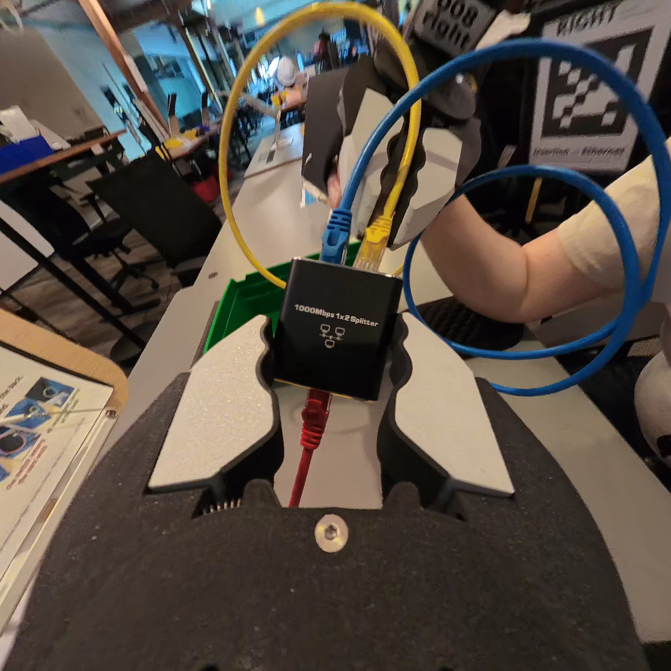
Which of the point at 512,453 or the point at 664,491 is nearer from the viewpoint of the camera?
the point at 512,453

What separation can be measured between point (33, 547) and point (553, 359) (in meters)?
0.58

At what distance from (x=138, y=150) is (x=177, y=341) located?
5885 mm

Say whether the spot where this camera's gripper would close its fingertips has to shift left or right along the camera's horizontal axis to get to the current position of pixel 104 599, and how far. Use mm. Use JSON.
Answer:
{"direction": "left", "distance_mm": 33}

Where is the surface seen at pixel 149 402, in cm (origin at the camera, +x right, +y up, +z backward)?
(-35.3, -12.7, -53.2)

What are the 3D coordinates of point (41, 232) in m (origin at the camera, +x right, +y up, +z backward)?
(-1.982, 0.695, -1.895)

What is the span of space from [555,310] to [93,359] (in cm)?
59.8

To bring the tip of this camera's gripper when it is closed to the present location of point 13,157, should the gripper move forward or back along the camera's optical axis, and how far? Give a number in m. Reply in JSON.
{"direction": "forward", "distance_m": 1.463}

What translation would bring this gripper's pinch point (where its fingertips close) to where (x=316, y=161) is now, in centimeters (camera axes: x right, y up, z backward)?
(-5.8, 53.4, -73.3)

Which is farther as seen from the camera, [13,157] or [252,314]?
[13,157]

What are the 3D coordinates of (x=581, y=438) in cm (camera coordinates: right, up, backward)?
(26.8, -11.2, -30.6)

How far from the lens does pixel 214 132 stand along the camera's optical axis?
14.488 feet

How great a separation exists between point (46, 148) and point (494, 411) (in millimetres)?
2673

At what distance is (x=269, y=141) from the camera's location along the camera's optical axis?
2.37 meters

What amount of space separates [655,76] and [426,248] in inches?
21.07

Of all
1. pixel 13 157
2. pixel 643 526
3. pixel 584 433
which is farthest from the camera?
pixel 13 157

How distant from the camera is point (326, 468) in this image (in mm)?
358

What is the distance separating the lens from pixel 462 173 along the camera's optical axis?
0.544 ft

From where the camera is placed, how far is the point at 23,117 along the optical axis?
5.260 feet

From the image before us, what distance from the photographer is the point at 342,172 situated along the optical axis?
15.4 cm

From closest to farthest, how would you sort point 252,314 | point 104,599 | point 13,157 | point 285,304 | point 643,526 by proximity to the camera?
point 104,599, point 285,304, point 643,526, point 252,314, point 13,157

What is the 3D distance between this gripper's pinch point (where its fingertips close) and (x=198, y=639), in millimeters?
118

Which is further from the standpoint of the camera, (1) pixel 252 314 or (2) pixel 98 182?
(2) pixel 98 182

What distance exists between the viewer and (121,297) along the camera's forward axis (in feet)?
7.61

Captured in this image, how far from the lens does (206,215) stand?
1513mm

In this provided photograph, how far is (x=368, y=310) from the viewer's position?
123 millimetres

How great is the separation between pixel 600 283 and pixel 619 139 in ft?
1.54
